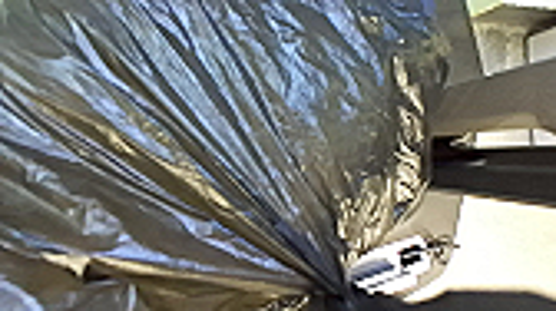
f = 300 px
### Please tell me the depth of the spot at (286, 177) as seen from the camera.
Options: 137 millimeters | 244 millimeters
137 millimeters

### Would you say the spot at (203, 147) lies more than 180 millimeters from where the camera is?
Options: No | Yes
No

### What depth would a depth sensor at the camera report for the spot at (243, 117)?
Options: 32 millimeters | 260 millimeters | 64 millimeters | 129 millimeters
129 millimeters

